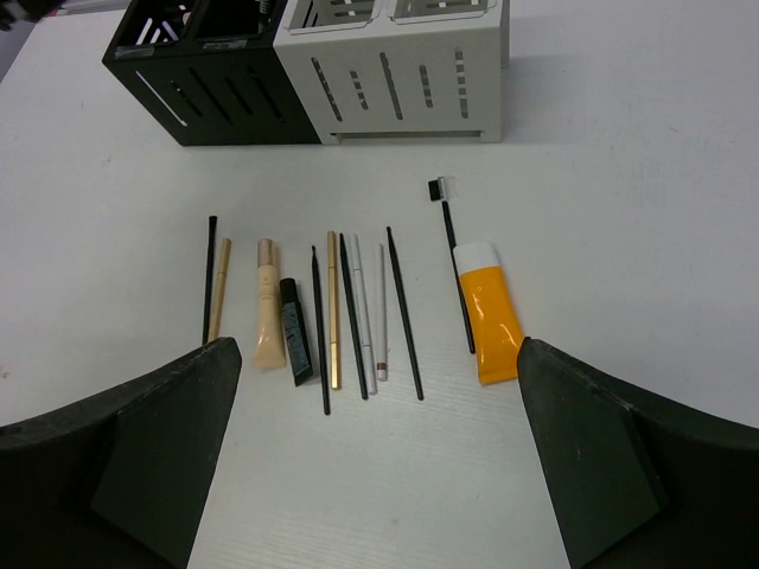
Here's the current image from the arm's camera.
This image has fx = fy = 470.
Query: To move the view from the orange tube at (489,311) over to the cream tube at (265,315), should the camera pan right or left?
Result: Left.
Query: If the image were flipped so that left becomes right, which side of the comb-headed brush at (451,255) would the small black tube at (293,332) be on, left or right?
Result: Right.
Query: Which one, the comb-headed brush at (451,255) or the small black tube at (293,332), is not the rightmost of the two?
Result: The small black tube.
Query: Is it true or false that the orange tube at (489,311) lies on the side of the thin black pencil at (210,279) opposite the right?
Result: False.
